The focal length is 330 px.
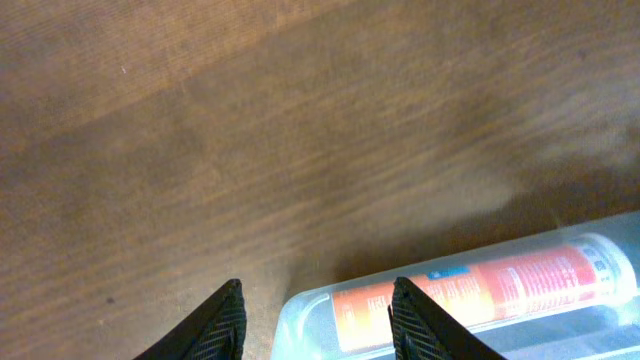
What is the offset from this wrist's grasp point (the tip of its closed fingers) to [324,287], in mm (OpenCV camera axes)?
(3, 25, 84)

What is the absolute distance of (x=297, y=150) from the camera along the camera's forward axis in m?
0.170

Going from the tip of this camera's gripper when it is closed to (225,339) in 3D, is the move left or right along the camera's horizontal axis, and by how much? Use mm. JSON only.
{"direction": "left", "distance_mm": 22}

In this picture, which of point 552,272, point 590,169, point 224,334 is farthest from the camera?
point 590,169

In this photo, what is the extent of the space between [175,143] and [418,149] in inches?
5.01

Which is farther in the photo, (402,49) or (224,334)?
(402,49)

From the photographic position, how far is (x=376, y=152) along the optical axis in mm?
171

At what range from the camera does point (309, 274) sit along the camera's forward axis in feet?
0.594

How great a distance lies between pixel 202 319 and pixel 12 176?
0.171m

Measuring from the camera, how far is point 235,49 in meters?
0.161

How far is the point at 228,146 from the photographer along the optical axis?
0.554 ft

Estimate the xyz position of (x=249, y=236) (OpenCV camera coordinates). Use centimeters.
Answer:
(-3.9, 3.0, 17.7)

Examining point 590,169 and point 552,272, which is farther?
point 590,169

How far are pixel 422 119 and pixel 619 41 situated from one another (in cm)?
10.9

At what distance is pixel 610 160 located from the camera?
0.576 feet

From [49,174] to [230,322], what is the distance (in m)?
0.153

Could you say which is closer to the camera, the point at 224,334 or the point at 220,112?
the point at 224,334

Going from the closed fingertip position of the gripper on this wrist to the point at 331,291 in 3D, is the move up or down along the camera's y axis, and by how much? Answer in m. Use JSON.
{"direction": "down", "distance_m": 0.022}

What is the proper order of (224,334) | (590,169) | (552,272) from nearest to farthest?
(224,334) → (552,272) → (590,169)

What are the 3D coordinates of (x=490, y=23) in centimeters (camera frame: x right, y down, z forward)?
(8.6, -8.0, 16.3)

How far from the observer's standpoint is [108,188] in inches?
6.73

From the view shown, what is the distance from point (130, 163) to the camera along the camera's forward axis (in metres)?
0.169

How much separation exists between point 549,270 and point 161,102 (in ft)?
0.672

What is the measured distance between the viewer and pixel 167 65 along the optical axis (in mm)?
162

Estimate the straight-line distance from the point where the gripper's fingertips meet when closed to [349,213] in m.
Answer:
0.084

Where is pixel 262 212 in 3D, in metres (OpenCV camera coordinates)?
(-0.032, 0.017, 0.175)

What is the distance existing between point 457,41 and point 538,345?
0.536ft
